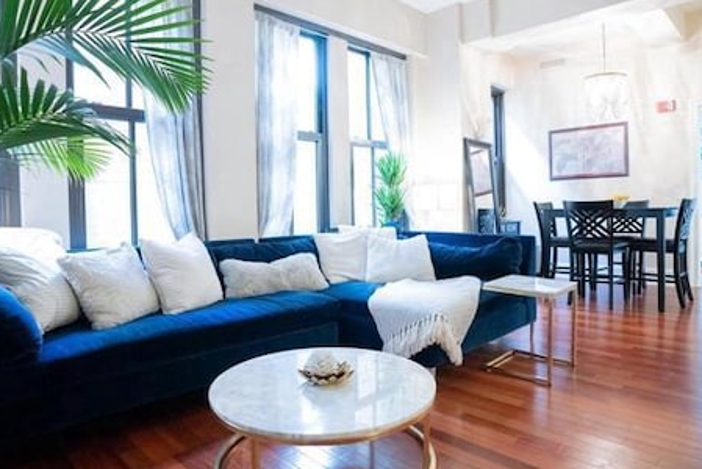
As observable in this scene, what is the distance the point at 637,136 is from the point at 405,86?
9.55ft

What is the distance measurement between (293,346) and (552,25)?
410 centimetres

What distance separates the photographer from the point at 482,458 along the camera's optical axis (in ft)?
6.25

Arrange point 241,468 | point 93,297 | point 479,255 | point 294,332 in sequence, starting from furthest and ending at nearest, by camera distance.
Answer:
point 479,255
point 294,332
point 93,297
point 241,468

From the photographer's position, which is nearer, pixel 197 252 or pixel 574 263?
pixel 197 252

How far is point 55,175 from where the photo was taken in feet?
9.19

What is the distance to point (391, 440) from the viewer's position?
209 cm

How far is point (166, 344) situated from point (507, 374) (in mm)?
1924

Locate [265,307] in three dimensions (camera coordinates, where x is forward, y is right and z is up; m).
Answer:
(2.68, -0.50, -0.41)

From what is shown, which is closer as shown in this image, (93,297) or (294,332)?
(93,297)

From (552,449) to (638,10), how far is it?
4.17 meters

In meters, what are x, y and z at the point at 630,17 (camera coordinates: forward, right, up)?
(4.74, 2.86, 2.22)

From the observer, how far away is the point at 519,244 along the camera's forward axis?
3296 millimetres

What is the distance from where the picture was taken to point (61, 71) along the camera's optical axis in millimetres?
2798

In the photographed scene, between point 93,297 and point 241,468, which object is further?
point 93,297

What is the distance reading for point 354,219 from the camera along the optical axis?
4800mm

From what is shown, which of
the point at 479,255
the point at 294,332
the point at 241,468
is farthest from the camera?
the point at 479,255

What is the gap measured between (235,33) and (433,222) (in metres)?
2.92

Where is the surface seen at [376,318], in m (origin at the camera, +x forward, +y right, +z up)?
(2.83, 0.15, -0.50)

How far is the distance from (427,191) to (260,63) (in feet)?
7.04

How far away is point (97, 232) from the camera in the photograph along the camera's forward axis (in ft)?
10.0

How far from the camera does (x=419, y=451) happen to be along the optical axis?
200 centimetres

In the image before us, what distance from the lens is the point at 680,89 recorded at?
5344mm
